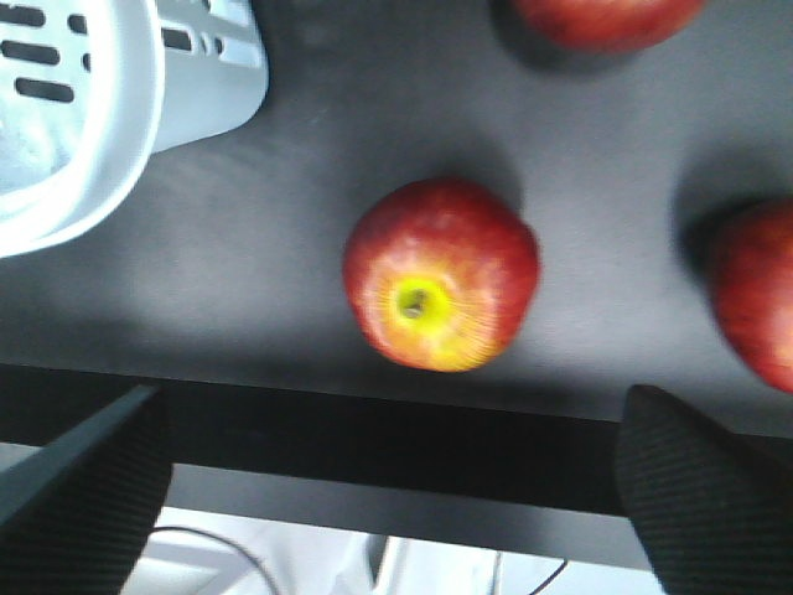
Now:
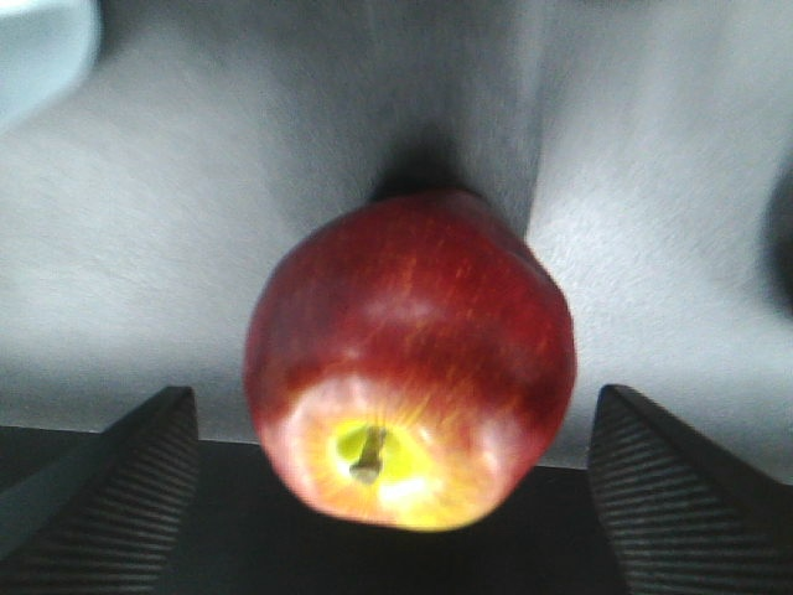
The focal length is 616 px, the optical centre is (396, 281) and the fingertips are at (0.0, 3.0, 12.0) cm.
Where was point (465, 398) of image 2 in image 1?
[469, 256]
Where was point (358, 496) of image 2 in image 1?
[407, 335]
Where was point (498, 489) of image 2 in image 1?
[491, 321]
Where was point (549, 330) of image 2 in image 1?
[520, 231]
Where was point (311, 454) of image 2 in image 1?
[381, 303]
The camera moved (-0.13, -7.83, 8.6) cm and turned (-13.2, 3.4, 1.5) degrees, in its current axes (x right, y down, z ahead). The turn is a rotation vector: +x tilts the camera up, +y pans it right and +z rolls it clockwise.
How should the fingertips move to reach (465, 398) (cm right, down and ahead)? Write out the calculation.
In image 1: (469, 256)
Lens distortion: small
Corrected for the turn = (469, 256) rotated by (13.2, -3.4, -1.5) degrees = (431, 109)
Disparity in y = 109 − 398 = -289 px
Pixels from centre = 109 − 281 = -172 px
Depth = (focal length × move down − pixels from centre × move ahead) / disparity = (616 × (-7.83) − (-172) × 8.6) / (-289) = (-4823.28 − (-1479.2)) / (-289) = -3344.08 / (-289) = 11.6 cm
Right of the camera = (x − centre x) × depth / focal length = (465 − 396) × 11.6 / 616 = 1.3 cm
Down from the camera = (y − centre y) × depth / focal length = (398 − 281) × 11.6 / 616 = 2.2 cm
From the fingertips = (right, down, depth) − fingertips = (1.3, 2.2, 11.6) − (0.0, 3.0, 12.0) = (1.3, -0.8, -0.4) cm
Is that point where the fingertips would close? yes
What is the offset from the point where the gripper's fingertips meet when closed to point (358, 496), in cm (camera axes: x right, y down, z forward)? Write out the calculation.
In image 1: (407, 335)
Lens distortion: small
Corrected for the turn = (407, 335) rotated by (13.2, -3.4, -1.5) degrees = (370, 192)
Disparity in y = 192 − 496 = -304 px
Pixels from centre = 192 − 281 = -89 px
Depth = (focal length × move down − pixels from centre × move ahead) / disparity = (616 × (-7.83) − (-89) × 8.6) / (-304) = (-4823.28 − (-765.4)) / (-304) = -4057.88 / (-304) = 13.3 cm
Right of the camera = (x − centre x) × depth / focal length = (358 − 396) × 13.3 / 616 = -0.8 cm
Down from the camera = (y − centre y) × depth / focal length = (496 − 281) × 13.3 / 616 = 4.6 cm
From the fingertips = (right, down, depth) − fingertips = (-0.8, 4.6, 13.3) − (0.0, 3.0, 12.0) = (-0.8, 1.6, 1.3) cm
Is that point where the fingertips would close? no
